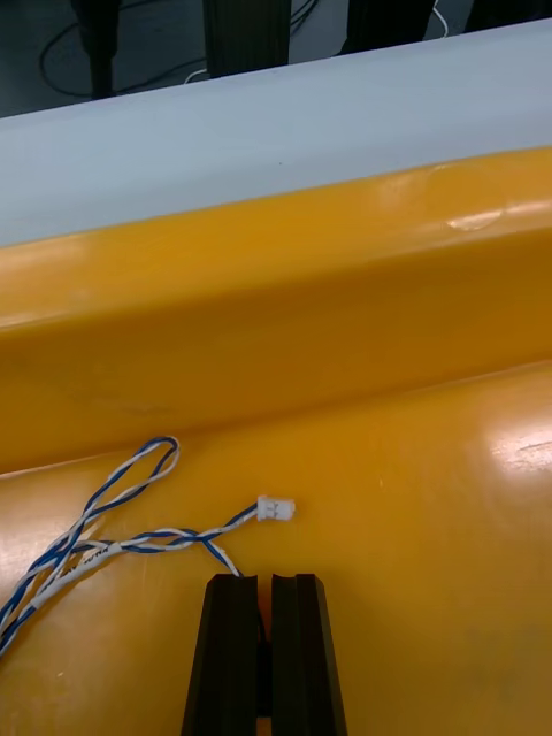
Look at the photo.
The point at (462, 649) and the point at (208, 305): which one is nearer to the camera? point at (208, 305)
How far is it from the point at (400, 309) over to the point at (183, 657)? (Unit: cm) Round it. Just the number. 9
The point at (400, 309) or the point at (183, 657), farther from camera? point at (183, 657)
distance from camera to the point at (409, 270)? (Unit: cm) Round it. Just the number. 7
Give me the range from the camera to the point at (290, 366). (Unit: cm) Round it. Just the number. 9
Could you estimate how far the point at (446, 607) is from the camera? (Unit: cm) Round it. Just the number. 11
